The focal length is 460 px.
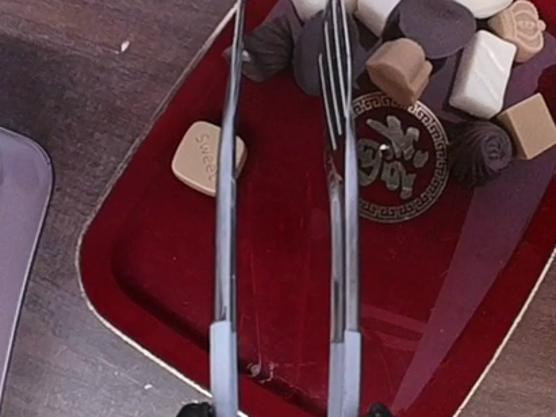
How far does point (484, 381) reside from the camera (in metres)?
0.19

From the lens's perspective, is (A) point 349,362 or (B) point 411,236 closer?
(A) point 349,362

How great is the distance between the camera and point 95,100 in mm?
189

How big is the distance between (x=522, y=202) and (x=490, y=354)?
70 mm

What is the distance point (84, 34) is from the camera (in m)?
0.19

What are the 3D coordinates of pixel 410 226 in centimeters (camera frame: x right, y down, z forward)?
(5.6, 0.8, 18.8)

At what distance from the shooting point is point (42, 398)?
0.609ft

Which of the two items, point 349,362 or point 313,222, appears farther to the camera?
point 313,222

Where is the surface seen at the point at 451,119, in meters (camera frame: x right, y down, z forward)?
(0.076, -0.038, 0.189)

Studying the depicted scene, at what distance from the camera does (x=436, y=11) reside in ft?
0.56

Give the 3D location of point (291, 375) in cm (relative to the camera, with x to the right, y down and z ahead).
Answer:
(0.6, 7.1, 18.6)

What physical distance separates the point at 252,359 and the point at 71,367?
0.273 feet

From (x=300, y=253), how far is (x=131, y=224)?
0.234ft

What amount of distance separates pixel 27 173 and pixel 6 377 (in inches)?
4.03

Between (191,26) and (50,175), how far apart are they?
91 mm

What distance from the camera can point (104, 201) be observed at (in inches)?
6.61

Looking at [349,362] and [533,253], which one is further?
[533,253]

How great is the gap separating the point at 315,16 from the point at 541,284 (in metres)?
0.16

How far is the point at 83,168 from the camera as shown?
18.8 cm

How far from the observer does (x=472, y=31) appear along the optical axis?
171 millimetres

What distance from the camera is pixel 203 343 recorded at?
18.5cm
